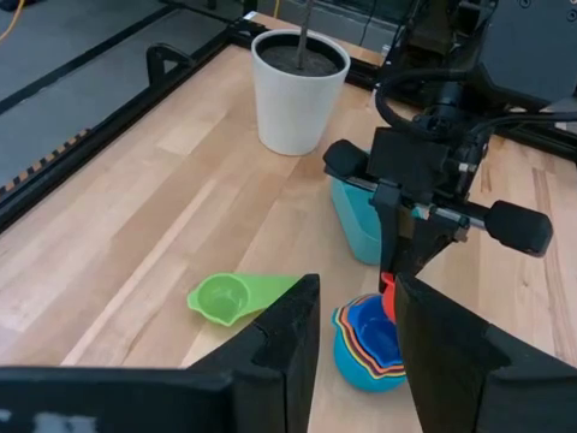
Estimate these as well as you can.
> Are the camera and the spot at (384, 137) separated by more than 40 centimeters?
no
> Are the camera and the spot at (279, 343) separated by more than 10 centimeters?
no
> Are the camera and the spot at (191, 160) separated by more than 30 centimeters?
yes
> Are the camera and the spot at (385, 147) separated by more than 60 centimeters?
no
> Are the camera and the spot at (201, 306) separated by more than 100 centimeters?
no
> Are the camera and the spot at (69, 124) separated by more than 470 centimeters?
no
